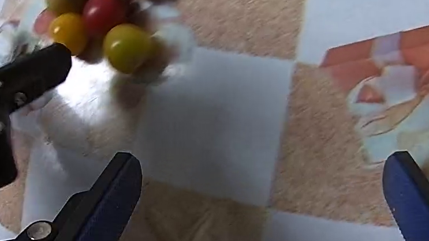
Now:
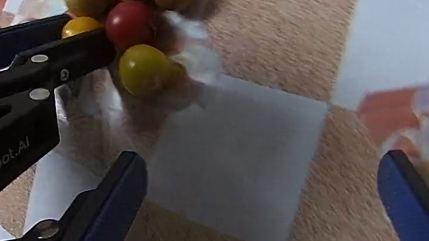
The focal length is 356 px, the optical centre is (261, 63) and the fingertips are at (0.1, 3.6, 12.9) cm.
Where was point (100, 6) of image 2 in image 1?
[77, 0]
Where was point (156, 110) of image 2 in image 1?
[138, 87]
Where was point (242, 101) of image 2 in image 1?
[214, 68]
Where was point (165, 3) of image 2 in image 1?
out of view
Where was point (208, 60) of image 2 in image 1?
[181, 35]
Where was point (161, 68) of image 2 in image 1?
[142, 45]
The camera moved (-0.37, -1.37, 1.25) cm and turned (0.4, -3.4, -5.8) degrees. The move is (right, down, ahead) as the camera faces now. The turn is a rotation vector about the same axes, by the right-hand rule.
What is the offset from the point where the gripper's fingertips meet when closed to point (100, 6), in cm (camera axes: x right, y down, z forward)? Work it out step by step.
In image 1: (77, 0)
Lens distortion: too large to triangulate
Estimated depth: about 15.9 cm
Right of the camera: about -7.8 cm
Down from the camera: about -2.8 cm
Offset = (right, down, depth) - fingertips = (-7.8, -2.8, 15.9) - (0.1, 3.6, 12.9) = (-7.9, -6.4, 3.0) cm
Is that point where the fingertips would close? no
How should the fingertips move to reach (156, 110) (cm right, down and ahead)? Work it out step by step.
In image 1: (138, 87)
Lens distortion: small
With the camera's turn undone = (138, 87) rotated by (-0.4, 3.4, 5.8) degrees = (159, 78)
Parallax in y = 78 - 110 = -32 px
Pixels from centre = 78 - 63 = 15 px
Depth = (focal length * move down - pixels from centre * move ahead) / parallax = (356 * (-1.37) - 15 * 1.25) / (-32) = (-487.72 - 18.75) / (-32) = -506.47 / (-32) = 15.8 cm
Right of the camera: about -4.8 cm
Down from the camera: about 2.2 cm
Offset = (right, down, depth) - fingertips = (-4.8, 2.2, 15.8) - (0.1, 3.6, 12.9) = (-4.9, -1.4, 2.9) cm
Is that point where the fingertips would close? no
